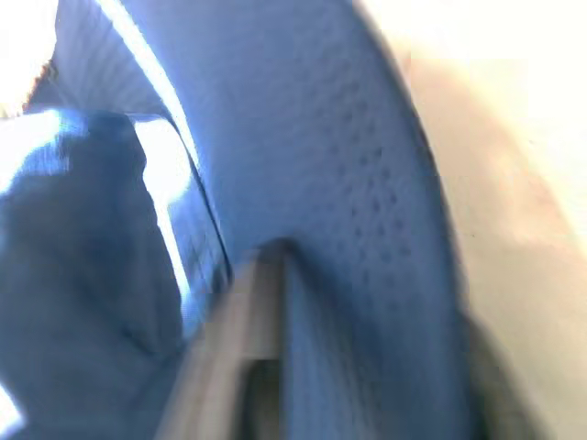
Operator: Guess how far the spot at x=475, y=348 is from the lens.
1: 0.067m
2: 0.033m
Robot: 1
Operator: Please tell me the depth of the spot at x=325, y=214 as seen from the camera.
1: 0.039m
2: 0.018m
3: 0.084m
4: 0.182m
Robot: 3
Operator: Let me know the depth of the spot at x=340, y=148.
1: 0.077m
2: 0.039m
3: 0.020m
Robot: 1
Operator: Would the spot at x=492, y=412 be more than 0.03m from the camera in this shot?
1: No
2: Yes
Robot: 2
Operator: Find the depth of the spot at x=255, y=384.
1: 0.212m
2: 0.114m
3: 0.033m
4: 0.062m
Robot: 4
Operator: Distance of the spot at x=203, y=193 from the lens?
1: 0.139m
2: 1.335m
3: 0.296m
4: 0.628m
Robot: 1
